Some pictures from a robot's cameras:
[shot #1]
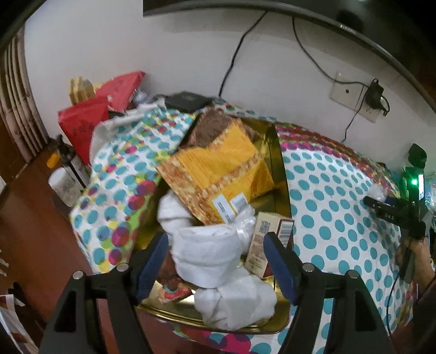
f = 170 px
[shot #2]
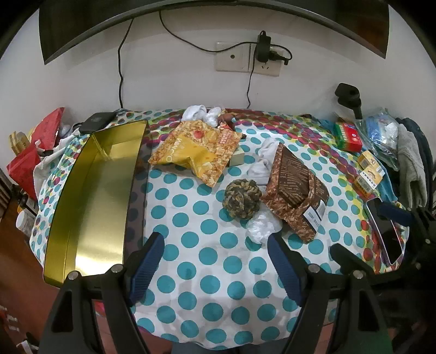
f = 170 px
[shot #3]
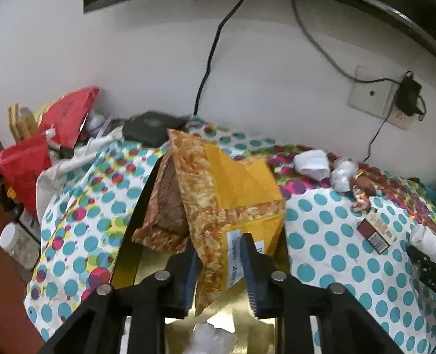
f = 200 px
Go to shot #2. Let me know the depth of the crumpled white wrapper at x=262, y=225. 19.9 centimeters
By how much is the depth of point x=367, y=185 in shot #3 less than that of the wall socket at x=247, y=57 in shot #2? 7.3 centimeters
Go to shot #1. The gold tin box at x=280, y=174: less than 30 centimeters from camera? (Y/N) Y
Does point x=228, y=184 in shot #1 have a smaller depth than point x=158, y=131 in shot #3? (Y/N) Y
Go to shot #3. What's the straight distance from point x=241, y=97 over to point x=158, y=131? 18.1 centimeters
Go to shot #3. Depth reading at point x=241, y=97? 36.8 centimeters
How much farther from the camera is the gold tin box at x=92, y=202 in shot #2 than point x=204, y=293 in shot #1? 13.2 centimeters
